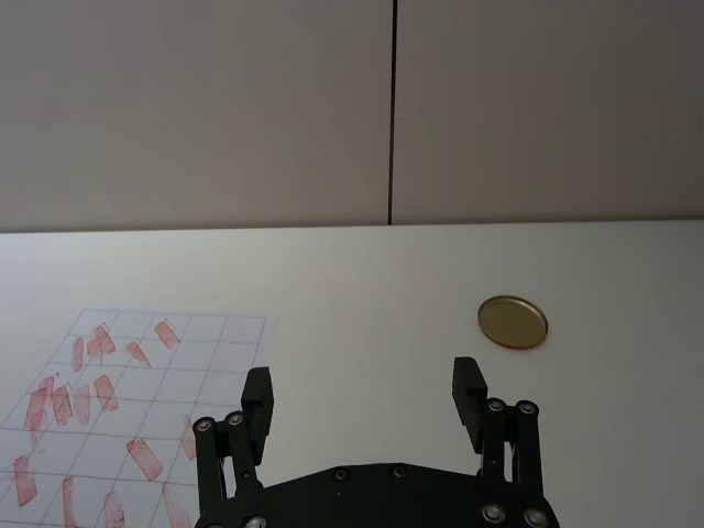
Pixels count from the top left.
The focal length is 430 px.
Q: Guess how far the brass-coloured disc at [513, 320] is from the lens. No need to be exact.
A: 399 millimeters
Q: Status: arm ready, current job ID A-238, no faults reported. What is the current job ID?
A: The current job ID is A-238.
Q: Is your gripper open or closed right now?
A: It is open.
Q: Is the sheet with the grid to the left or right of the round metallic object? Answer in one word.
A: Left
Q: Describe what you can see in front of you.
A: A black two-fingered gripper reaches over a white surface with a pale panelled wall behind it. A round gold-coloured lid or shallow dish lies on the right, and on the left is a sheet of paper with a hand-drawn grid and reddish marks.
